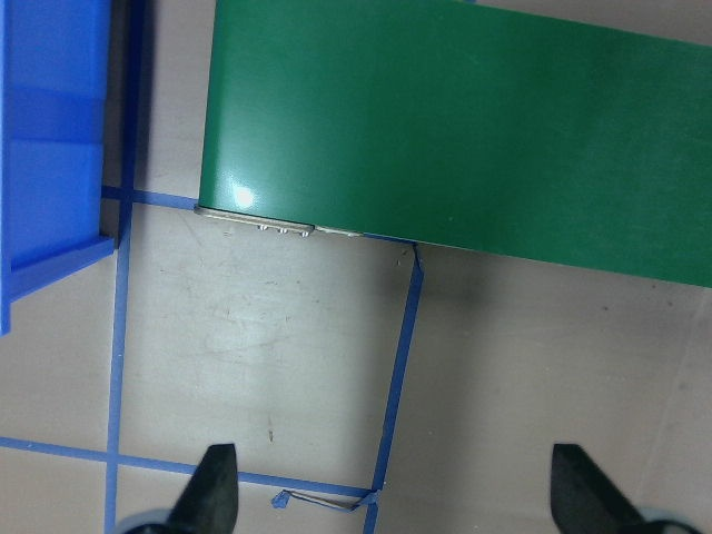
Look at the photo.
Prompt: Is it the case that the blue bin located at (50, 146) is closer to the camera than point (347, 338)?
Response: Yes.

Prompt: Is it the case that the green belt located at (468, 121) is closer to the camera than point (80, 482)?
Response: Yes.

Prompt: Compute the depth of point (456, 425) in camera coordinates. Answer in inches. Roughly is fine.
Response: Roughly 18 inches.

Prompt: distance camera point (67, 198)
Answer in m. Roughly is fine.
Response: Roughly 0.35 metres.

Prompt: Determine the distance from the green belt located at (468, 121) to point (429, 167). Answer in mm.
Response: Roughly 37 millimetres.

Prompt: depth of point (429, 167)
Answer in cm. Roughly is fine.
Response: Roughly 33 centimetres.

